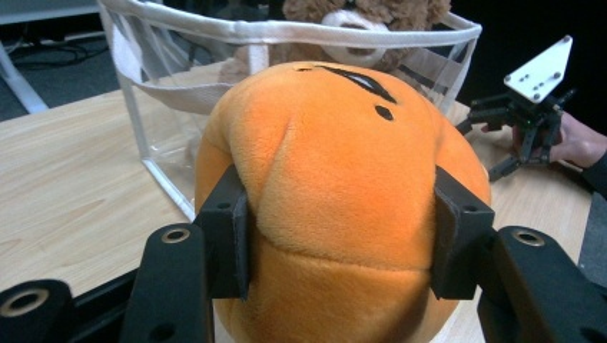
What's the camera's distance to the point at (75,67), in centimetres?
About 159.4 centimetres
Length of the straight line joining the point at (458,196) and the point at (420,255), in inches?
About 0.7 inches
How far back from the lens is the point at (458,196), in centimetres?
About 8.0 centimetres
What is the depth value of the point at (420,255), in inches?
About 3.1 inches
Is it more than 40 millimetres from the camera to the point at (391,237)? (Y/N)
Y
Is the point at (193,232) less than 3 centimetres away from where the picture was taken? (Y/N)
N
